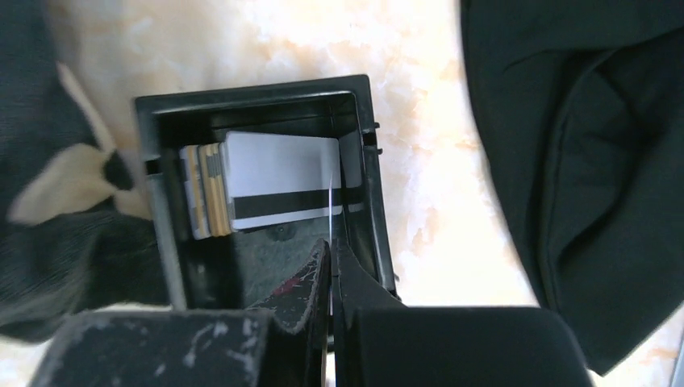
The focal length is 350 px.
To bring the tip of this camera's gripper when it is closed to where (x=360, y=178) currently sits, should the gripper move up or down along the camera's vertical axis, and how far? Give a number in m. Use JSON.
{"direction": "up", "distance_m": 0.030}

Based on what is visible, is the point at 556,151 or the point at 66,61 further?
the point at 556,151

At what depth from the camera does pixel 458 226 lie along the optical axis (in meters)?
0.29

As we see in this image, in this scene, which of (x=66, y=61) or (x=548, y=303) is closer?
(x=66, y=61)

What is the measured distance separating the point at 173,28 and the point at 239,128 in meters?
0.10

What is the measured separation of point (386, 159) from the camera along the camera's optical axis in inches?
10.73

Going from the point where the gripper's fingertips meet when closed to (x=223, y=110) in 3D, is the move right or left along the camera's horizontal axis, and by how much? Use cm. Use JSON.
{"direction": "left", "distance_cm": 5.8}

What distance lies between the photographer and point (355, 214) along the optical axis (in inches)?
8.61

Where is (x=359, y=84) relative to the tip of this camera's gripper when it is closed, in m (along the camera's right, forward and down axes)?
(0.013, 0.036, -0.080)

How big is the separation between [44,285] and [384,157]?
0.705ft

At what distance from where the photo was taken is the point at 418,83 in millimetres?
272

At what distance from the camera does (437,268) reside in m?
0.29

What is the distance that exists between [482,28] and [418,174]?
0.384 feet

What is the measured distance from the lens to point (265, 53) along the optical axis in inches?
9.86

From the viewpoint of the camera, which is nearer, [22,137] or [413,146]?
[22,137]

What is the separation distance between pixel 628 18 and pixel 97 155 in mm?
357

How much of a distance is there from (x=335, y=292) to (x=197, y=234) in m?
0.14

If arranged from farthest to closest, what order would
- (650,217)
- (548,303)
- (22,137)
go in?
(548,303)
(650,217)
(22,137)

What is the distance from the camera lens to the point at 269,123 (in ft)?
0.72

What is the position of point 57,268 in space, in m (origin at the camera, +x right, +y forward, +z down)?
(-0.130, 0.157, 0.033)

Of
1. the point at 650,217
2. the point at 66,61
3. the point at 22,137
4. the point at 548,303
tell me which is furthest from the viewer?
the point at 548,303

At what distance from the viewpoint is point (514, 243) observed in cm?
29.7

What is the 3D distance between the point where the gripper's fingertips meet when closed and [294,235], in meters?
0.12

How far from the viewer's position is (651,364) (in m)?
0.34

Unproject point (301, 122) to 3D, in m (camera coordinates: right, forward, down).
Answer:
(-0.027, 0.232, -0.049)

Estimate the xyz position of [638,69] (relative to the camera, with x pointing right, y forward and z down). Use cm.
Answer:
(22.3, 25.9, -9.5)

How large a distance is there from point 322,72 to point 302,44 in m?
0.03
